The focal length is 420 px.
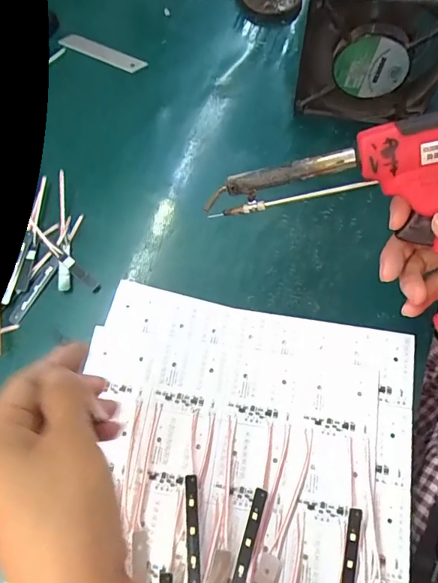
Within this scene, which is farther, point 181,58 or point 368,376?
point 181,58

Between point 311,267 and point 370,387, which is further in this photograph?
point 311,267

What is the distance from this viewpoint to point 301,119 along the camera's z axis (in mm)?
416

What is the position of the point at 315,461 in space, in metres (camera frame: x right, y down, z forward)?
(0.070, 0.123, 0.304)

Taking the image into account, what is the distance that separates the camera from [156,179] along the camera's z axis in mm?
398

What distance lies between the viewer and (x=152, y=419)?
0.32 m

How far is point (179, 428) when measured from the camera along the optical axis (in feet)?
1.04

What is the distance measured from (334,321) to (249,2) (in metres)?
0.37

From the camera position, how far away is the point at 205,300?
1.158 feet

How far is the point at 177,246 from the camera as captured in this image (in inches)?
15.12

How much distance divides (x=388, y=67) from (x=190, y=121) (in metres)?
0.18

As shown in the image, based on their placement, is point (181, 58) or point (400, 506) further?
point (181, 58)

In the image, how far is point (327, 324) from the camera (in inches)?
13.29

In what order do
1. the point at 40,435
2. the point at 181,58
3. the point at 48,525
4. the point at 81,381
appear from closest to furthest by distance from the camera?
the point at 48,525 < the point at 40,435 < the point at 81,381 < the point at 181,58

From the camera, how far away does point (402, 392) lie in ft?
1.05

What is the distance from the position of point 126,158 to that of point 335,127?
206mm

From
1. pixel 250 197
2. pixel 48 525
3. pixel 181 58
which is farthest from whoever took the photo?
pixel 181 58

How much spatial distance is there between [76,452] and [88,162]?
0.977 ft

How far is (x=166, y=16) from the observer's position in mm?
467

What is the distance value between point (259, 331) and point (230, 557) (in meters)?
0.16

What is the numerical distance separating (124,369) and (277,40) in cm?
38.0

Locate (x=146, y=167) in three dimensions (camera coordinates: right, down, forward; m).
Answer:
(-0.070, -0.119, 0.404)

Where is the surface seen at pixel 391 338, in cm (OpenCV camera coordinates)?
(13.6, 3.7, 33.1)
